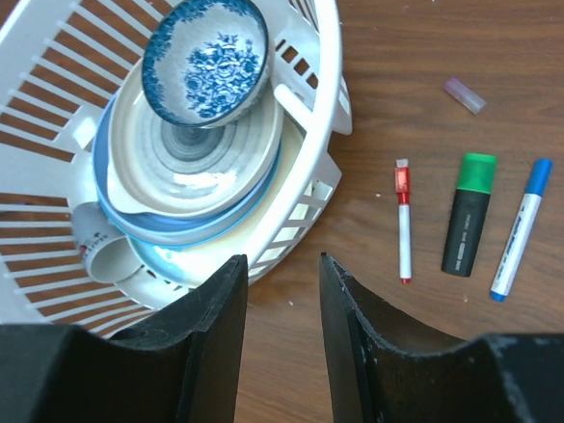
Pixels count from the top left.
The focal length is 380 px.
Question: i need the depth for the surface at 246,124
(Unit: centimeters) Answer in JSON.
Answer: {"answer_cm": 35.2}

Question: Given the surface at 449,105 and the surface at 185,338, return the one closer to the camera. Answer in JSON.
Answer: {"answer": "surface at 185,338"}

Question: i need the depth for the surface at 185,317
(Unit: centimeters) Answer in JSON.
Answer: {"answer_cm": 8.3}

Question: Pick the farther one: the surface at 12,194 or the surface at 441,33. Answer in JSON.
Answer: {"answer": "surface at 12,194"}

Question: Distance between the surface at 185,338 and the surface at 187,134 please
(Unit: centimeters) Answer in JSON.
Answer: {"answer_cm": 33.0}

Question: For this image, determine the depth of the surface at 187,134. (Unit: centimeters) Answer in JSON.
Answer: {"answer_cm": 37.3}

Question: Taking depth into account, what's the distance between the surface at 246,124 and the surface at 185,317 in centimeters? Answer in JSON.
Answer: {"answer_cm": 28.8}

